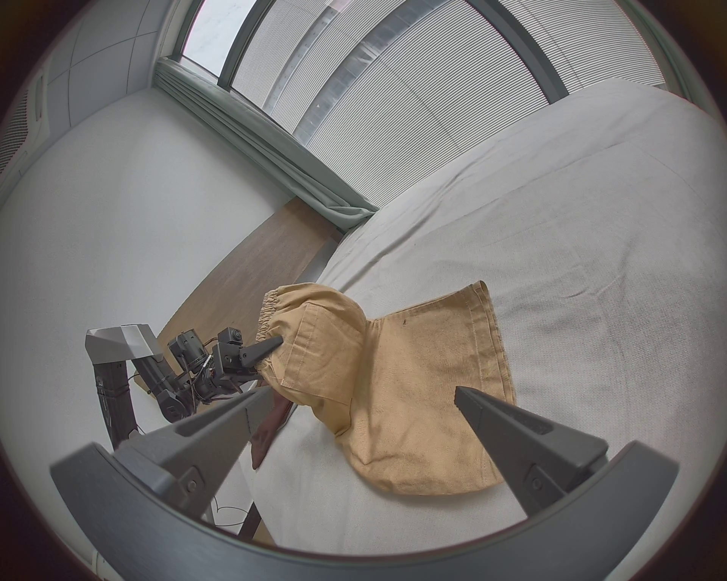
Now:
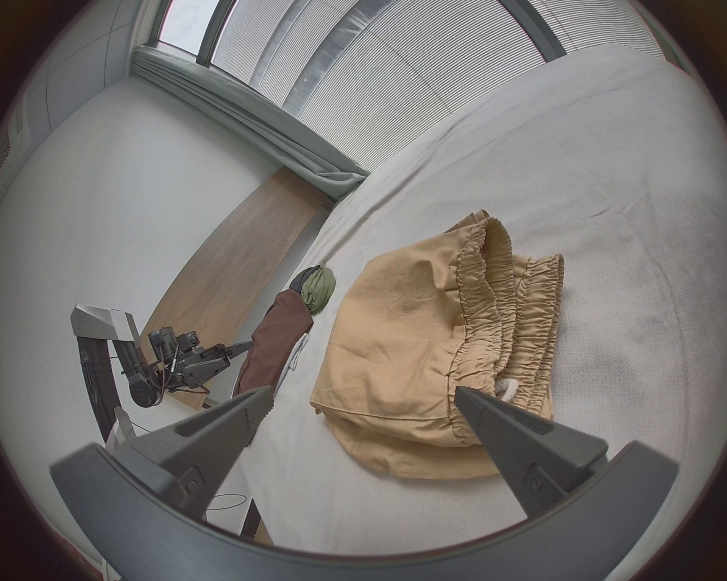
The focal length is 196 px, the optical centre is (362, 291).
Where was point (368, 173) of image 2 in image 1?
[376, 209]
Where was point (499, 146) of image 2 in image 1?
[499, 207]
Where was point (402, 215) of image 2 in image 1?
[410, 266]
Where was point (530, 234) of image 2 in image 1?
[517, 308]
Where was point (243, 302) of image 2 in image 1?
[252, 327]
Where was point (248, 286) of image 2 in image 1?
[258, 312]
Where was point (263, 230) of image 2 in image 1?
[274, 259]
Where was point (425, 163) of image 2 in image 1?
[431, 212]
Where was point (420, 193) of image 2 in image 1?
[426, 246]
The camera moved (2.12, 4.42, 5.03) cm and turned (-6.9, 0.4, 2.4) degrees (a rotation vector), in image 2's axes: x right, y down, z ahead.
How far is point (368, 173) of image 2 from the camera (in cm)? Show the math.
Match in image 1: (376, 209)
Lens distortion: too large to triangulate
Depth by eye ~ 112.8 cm
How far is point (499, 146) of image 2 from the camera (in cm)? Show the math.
Match in image 1: (499, 207)
Lens distortion: too large to triangulate
Depth by eye ~ 26.3 cm
